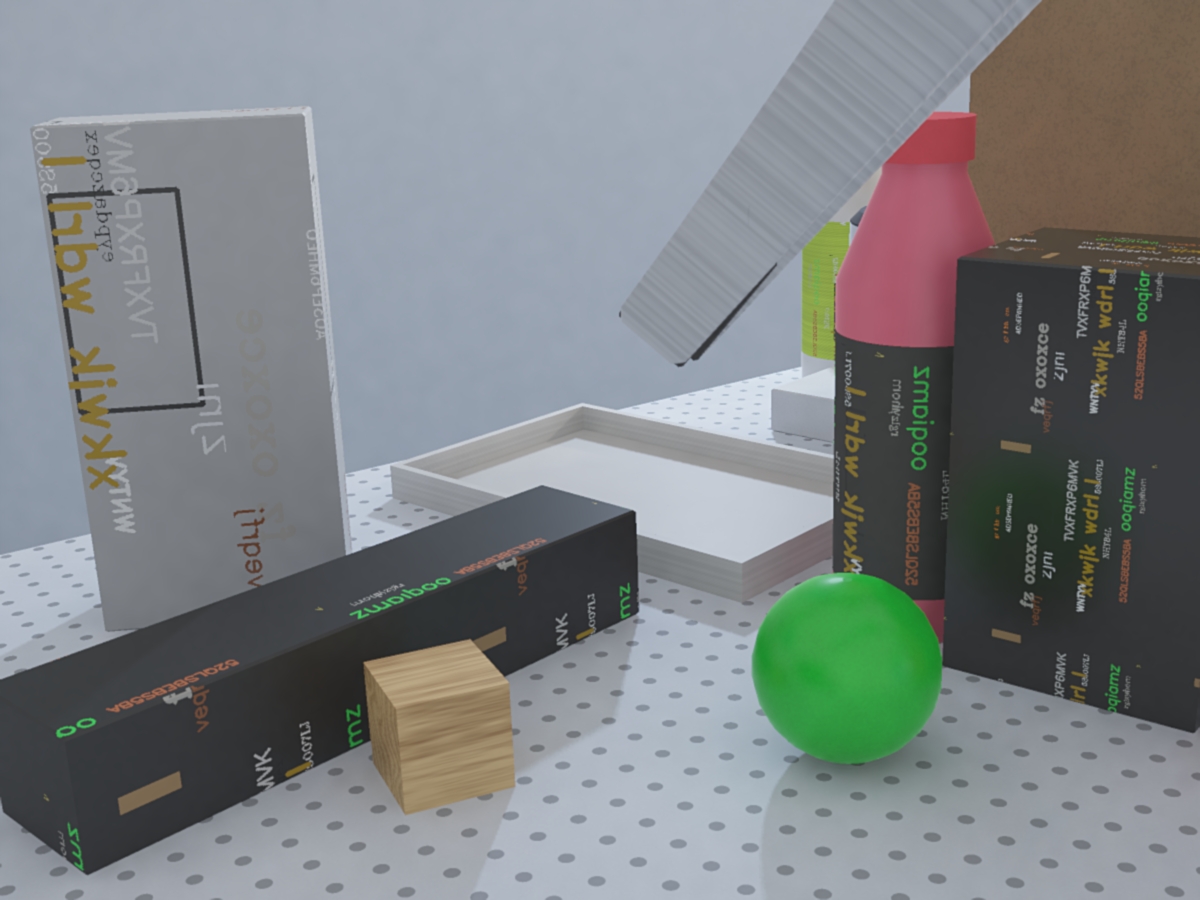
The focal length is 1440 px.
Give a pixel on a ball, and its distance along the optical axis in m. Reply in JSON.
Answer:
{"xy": [847, 668], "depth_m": 0.367}

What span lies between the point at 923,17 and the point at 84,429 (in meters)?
0.338

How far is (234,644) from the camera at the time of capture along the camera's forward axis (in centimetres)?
39.1

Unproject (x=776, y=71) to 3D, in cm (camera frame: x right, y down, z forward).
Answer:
(33.9, -72.6, 277.0)

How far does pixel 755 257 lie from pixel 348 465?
276.6 cm

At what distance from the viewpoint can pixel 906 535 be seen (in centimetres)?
45.3

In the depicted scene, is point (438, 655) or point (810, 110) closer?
point (810, 110)

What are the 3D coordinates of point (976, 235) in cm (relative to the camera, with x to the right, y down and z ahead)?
(11.4, -6.5, 43.6)

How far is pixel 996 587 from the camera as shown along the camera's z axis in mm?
428

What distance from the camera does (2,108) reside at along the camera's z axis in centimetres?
271.6

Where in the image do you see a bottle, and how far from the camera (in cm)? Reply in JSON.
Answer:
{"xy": [902, 363], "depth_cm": 43.8}

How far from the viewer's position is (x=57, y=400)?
288.5 centimetres

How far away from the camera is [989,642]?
0.434 metres

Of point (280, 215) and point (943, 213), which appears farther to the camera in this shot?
point (280, 215)

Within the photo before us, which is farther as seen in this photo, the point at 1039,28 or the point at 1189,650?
the point at 1039,28

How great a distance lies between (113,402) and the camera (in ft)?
1.552

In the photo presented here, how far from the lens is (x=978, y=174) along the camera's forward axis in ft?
1.736

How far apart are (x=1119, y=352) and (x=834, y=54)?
189 millimetres

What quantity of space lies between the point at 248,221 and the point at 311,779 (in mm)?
180
